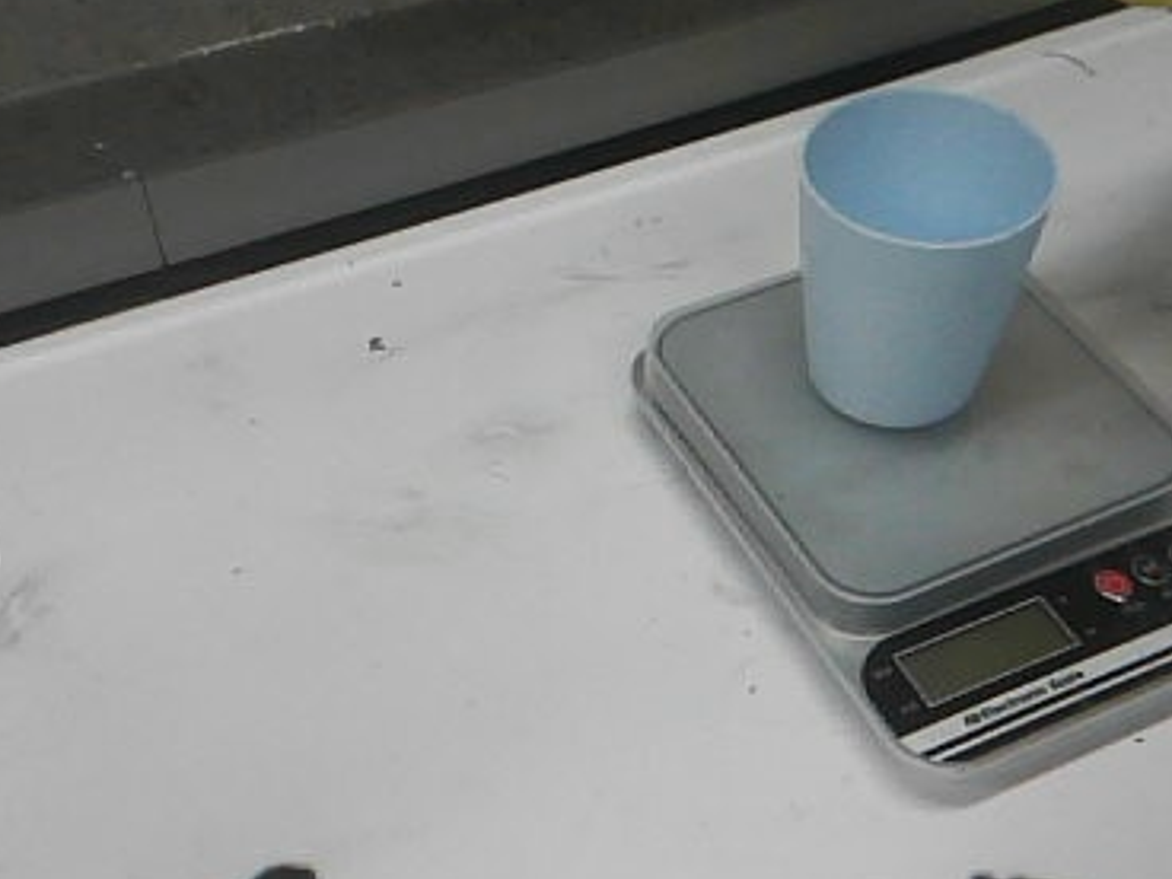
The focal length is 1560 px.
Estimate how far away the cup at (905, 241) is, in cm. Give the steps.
True size ≈ 10.0 cm
Endpoints: (848, 414), (954, 93)
Size in the image = sqrt((954 - 848)^2 + (414 - 93)^2) = 338 px
Distance = focal length * true size / size in the image = 1560 * 10.0 / 338 = 46.2 cm
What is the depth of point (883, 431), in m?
0.502
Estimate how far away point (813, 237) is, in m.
0.454
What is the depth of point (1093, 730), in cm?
46.4
